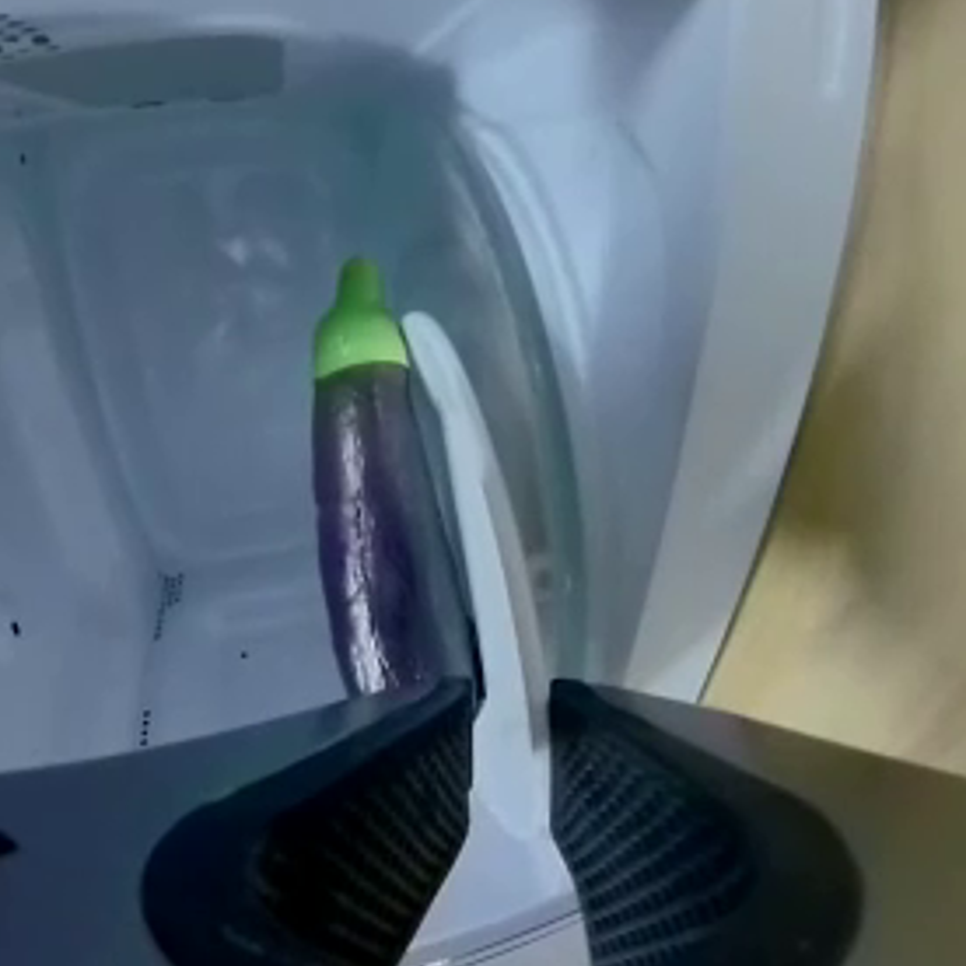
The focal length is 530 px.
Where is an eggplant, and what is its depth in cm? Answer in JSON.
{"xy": [386, 547], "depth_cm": 13.2}
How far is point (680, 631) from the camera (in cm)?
10.3
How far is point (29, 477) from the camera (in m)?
0.207
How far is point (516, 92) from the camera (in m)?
0.110
